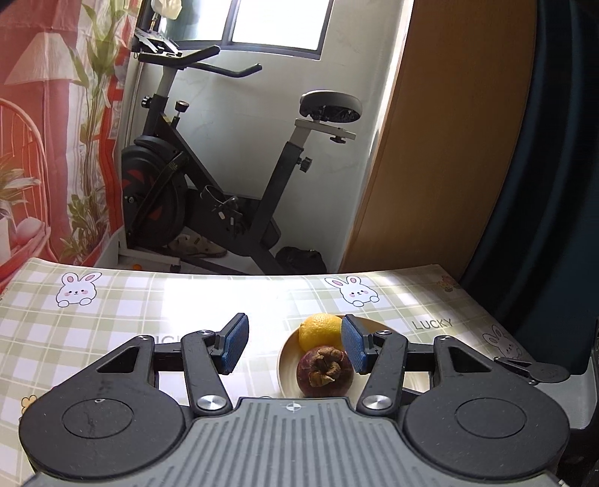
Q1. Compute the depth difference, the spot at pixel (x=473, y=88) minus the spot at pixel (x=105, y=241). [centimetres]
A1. -41.1

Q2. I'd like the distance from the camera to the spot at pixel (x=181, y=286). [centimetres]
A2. 39.0

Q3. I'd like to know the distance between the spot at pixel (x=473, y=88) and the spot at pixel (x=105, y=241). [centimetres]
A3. 119.8

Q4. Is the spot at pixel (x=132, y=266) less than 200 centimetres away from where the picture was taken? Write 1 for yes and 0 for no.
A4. 1

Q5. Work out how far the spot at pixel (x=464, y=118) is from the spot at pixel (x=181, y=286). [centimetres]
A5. 62.7

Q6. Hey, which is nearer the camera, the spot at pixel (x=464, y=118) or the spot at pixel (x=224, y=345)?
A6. spot at pixel (x=224, y=345)

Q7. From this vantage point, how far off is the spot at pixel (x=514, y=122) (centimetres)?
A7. 44.7

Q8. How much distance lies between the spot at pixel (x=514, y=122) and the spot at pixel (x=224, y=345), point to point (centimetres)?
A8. 69.4

